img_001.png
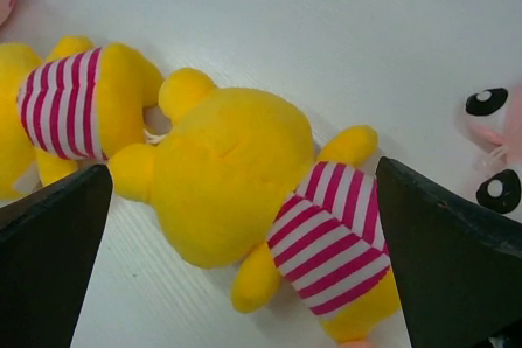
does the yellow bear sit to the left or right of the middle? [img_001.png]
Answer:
Left
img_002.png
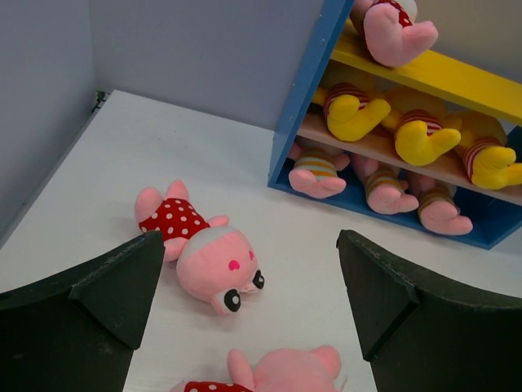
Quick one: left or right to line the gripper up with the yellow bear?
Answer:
Right
